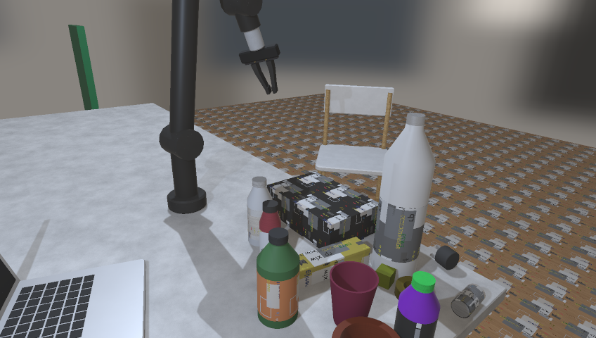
I want to know how far the bottle at <256, 208> is from the camera. Answer in a sentence. Along the camera's viewing axis, the bottle at <256, 208> is 74.4 cm out.
Between the bottle at <256, 208> and the charger at <445, 257>, how far is it? Answer in a sentence. In the real scene, the charger at <445, 257> and the bottle at <256, 208> are separated by 39.0 cm, point to point.
Need depth of the box at <323, 209> from the camera. Answer in a sentence. Looking through the camera, the box at <323, 209> is about 78.6 cm away.
Say whether the surface at <232, 298> is located less than 100 cm from the camera that shot this. yes
Can you estimate how far the surface at <301, 272> is from the box at <323, 209>? Answer in a sentence. The segment joining the box at <323, 209> and the surface at <301, 272> has a length of 17.8 cm.
